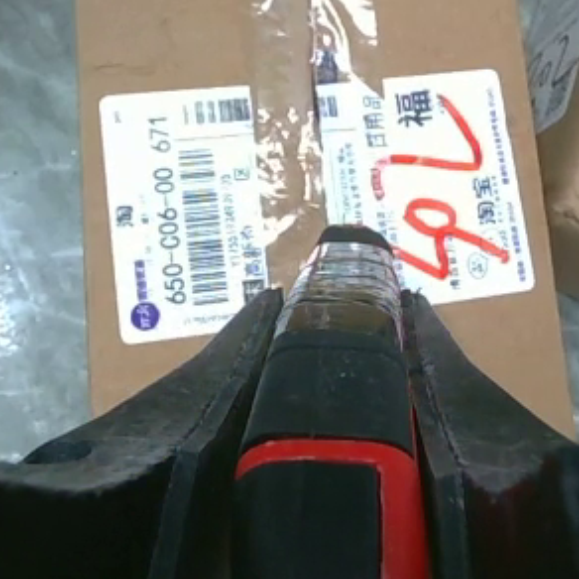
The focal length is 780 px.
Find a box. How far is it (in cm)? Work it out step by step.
Pixel: (302, 54)
Edge pixels: (83, 124), (529, 110)
Span in the image = √((529 − 83)² + (124 − 110)²) = 446 px
True span ≈ 14.4 cm
Distance from the camera = focal length × true span / span in the image = 780 × 14.4 / 446 = 25.2 cm
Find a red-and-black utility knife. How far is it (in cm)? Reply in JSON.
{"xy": [328, 556], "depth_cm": 7.2}
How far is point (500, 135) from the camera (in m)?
0.26
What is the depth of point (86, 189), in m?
0.23
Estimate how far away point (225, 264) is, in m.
0.23
